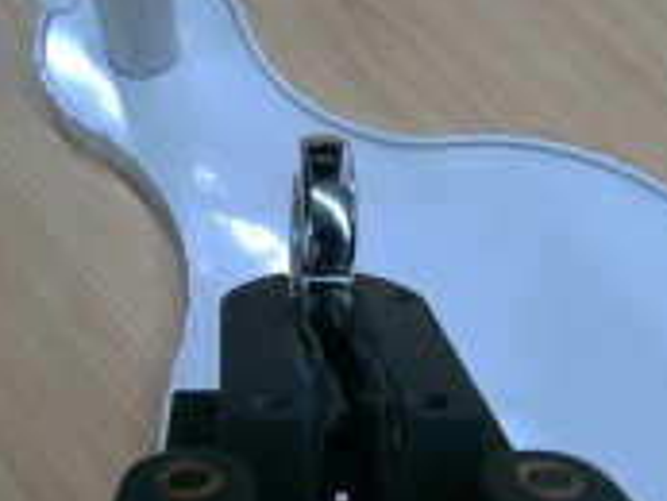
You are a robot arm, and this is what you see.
Tell me the distance from the camera to the white pear-shaped stand at x=626, y=337.

~22.1 cm

Farther one, the spot at x=310, y=483 or the spot at x=453, y=260?

The spot at x=453, y=260

how about the spot at x=144, y=356, is it farther than 32 cm from the camera

No

How far does the camera sit from the spot at x=603, y=248?

~22.7 cm

Calculate the distance from the spot at x=630, y=105 to the white pear-shaped stand at x=626, y=337.

~7.3 cm

what is distance of the spot at x=630, y=105 to the camera

~25.4 cm

Work out how far the spot at x=129, y=105 is from the camera's viewpoint.

~22.3 cm

How far from the camera would you say the spot at x=202, y=233 is?

~21.5 cm

